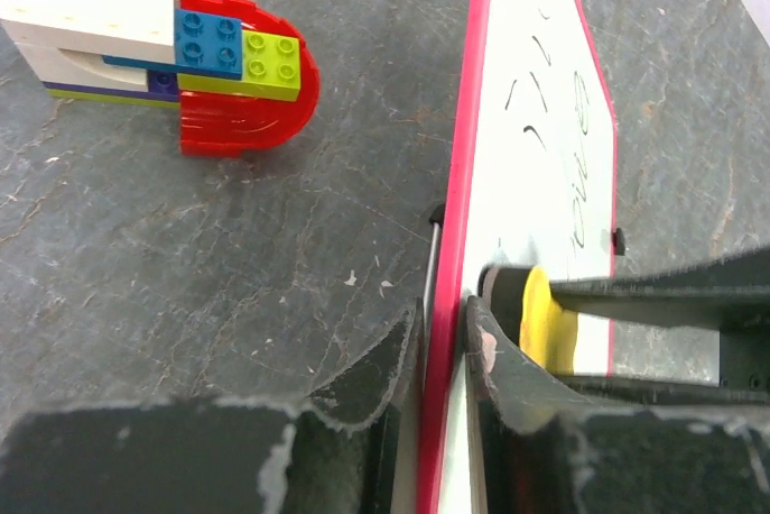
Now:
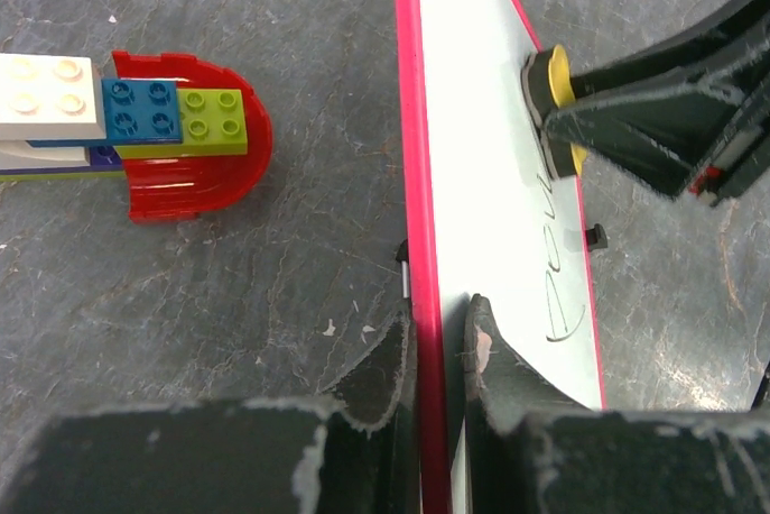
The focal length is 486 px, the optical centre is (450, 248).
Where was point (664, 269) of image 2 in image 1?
[659, 266]
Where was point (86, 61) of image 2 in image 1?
out of view
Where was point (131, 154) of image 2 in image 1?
[190, 85]
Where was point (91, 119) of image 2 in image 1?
[168, 42]
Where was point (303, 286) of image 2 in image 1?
[330, 236]
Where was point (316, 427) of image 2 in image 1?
on the gripper
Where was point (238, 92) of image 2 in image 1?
[296, 41]
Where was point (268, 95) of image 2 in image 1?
[315, 52]
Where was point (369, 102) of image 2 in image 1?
[406, 73]
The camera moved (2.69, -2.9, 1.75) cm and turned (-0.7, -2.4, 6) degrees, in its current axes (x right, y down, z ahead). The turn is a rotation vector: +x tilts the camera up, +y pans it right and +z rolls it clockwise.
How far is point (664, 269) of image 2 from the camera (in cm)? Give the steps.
In image 1: (659, 266)
Lens distortion: small
Without the rotation = (659, 266) rotated by (0.7, 2.4, -6) degrees = (684, 237)
Parallax in y = 237 - 269 = -32 px
Pixels from centre = 237 - 248 = -11 px
Depth = (focal length * move down - pixels from centre * move ahead) / parallax = (486 * (-2.9) - (-11) * 1.75) / (-32) = (-1409.4 - (-19.25)) / (-32) = -1390.15 / (-32) = 43.4 cm
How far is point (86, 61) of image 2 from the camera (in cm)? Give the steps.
In image 1: out of view, so can't triangulate
Estimated depth: about 21.6 cm
